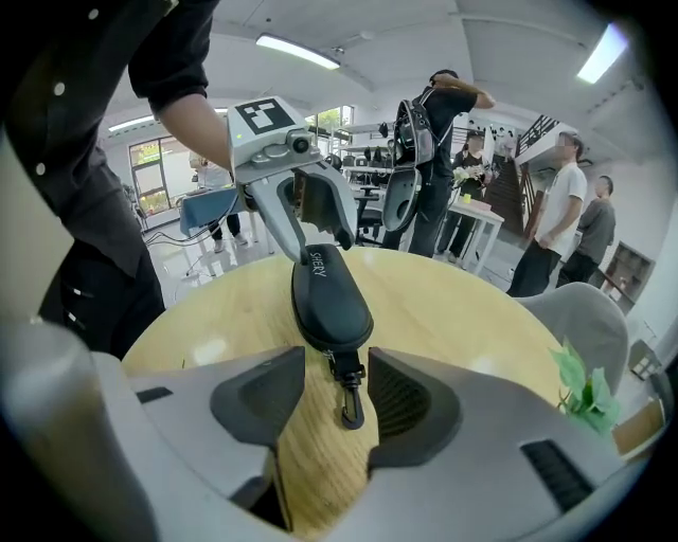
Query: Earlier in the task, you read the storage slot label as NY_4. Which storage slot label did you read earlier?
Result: The storage slot label I read was NY_4.
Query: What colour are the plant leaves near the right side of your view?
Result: Green
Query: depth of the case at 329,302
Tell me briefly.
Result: 13.9 centimeters.
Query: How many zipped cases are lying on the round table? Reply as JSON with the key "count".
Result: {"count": 1}
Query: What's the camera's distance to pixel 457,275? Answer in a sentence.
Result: Its depth is about 26.7 centimeters.
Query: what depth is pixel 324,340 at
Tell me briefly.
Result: Estimated at 12.1 centimeters.
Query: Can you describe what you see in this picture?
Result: A zipped case with a clip lies on a round table between two grippers, one of them beside a person's arm, with several people standing in the room behind.
